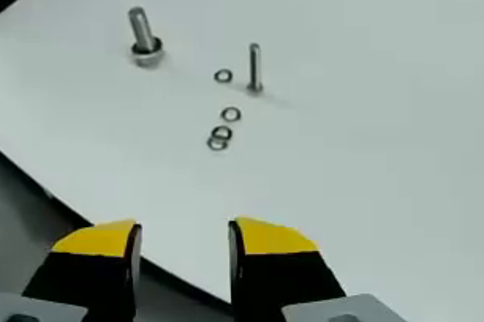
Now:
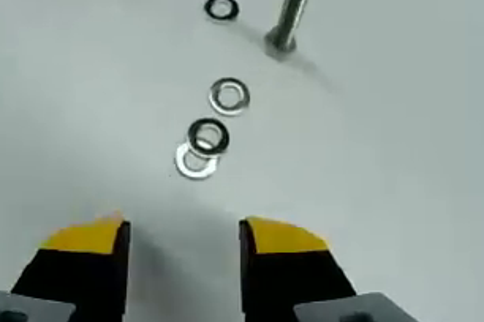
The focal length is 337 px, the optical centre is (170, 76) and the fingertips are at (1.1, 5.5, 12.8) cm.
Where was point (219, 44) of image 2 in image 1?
[222, 93]
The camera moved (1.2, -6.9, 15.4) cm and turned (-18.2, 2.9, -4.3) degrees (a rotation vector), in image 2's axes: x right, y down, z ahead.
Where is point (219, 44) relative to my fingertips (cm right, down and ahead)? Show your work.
In image 1: (222, 93)
Lens distortion: small
Without the rotation = (222, 93) rotated by (18.2, -2.9, 4.3) degrees = (209, -13)
Disparity in y = -13 - 44 = -57 px
Pixels from centre = -13 - 76 = -89 px
Depth = (focal length × move down - pixels from centre × move ahead) / disparity = (337 × (-6.9) - (-89) × 15.4) / (-57) = (-2325.3 - (-1370.6)) / (-57) = -954.7 / (-57) = 16.7 cm
Right of the camera = (x - centre x) × depth / focal length = (219 - 170) × 16.7 / 337 = 2.4 cm
Down from the camera = (y - centre y) × depth / focal length = (44 - 76) × 16.7 / 337 = -1.6 cm
From the fingertips = (right, down, depth) - fingertips = (2.4, -1.6, 16.7) - (1.1, 5.5, 12.8) = (1.3, -7.1, 3.9) cm
If I closed now, would that point be between the fingertips? no
